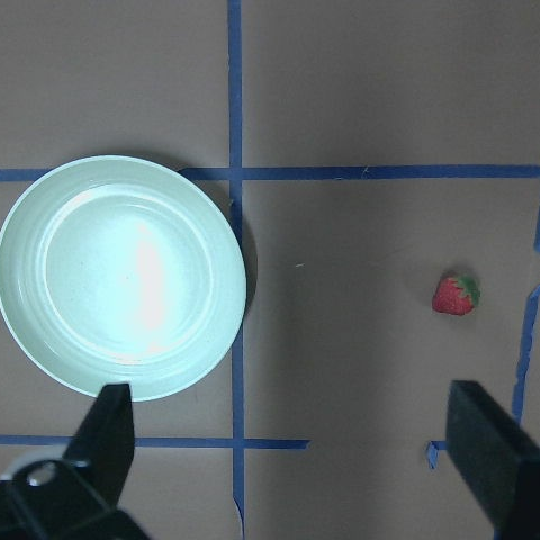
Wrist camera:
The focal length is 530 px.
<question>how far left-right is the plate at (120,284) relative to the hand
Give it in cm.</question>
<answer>left 12.3</answer>
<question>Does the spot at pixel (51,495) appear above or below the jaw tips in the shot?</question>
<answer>below</answer>
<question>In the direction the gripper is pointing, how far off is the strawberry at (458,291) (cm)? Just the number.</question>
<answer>23.6</answer>
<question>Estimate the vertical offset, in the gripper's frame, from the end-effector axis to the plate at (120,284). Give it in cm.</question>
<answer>down 2.9</answer>
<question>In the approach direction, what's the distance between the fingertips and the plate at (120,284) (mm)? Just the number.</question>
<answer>264</answer>
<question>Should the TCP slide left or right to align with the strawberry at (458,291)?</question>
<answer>right</answer>
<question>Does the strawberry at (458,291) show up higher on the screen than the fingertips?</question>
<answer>yes</answer>
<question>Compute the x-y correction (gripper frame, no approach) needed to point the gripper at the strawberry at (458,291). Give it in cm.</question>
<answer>right 13.8, down 2.7</answer>
